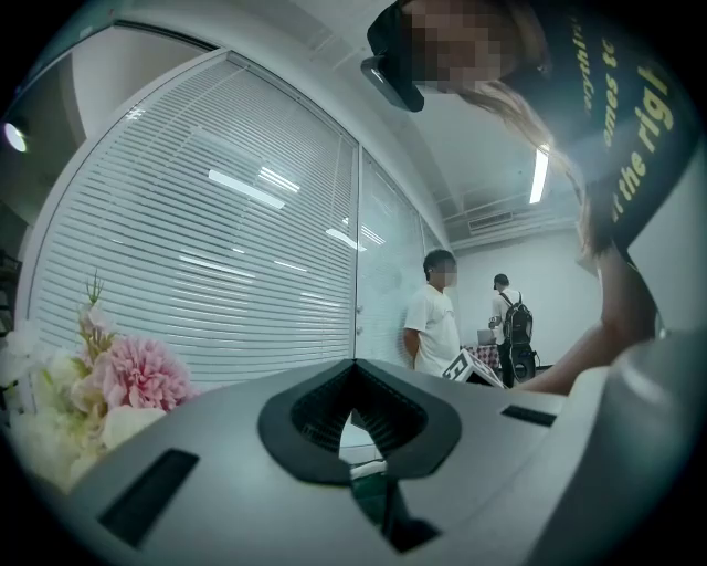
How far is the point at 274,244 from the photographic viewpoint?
0.529m

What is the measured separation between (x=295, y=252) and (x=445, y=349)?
1107 millimetres

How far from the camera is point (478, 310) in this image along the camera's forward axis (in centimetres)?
305.0

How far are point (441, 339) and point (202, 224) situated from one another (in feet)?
4.369

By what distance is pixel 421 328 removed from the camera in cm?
100.7

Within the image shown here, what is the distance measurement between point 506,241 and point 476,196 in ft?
4.506

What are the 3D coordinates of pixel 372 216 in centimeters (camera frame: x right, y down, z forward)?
(12.7, -40.8, 102.9)

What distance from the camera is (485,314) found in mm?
2947

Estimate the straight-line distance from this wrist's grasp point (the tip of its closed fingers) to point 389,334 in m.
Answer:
0.914

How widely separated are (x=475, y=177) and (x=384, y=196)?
2303mm

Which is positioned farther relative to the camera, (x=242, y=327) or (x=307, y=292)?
(x=307, y=292)

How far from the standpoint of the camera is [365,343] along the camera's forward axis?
77.6 cm

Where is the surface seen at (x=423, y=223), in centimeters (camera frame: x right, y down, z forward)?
(89.0, -70.1, 195.2)

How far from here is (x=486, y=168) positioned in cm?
194.8

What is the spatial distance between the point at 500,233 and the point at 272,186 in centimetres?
409.8

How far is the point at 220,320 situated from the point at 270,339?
0.525 feet

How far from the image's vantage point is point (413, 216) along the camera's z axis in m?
1.688

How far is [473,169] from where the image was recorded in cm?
204.2

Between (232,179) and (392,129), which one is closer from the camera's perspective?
(232,179)

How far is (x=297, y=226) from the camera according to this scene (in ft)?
1.997

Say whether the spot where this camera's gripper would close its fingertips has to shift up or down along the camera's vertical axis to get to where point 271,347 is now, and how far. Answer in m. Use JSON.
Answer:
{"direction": "down", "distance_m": 0.160}

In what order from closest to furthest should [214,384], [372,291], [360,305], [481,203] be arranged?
[214,384] < [360,305] < [372,291] < [481,203]

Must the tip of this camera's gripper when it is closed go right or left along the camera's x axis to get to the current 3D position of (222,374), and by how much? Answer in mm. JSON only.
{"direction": "left", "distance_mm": 353}

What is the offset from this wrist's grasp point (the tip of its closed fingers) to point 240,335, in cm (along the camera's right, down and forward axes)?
(-32.6, 10.6, 29.4)

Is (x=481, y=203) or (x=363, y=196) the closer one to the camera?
(x=363, y=196)

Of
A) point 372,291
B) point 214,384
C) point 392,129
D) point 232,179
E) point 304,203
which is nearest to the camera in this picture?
point 214,384

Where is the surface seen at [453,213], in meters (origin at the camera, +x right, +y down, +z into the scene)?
(2.188, -1.428, 3.174)
